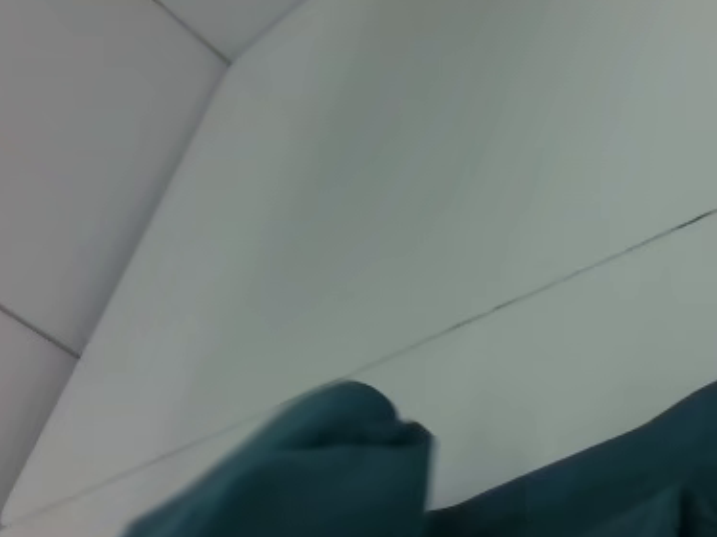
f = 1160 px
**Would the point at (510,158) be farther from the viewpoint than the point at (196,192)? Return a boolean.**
False

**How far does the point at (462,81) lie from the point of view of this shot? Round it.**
78cm.

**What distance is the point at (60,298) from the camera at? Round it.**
115cm.

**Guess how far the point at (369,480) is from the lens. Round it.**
42cm.

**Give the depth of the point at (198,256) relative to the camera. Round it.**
101cm.

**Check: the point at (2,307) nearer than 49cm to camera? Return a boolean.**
False

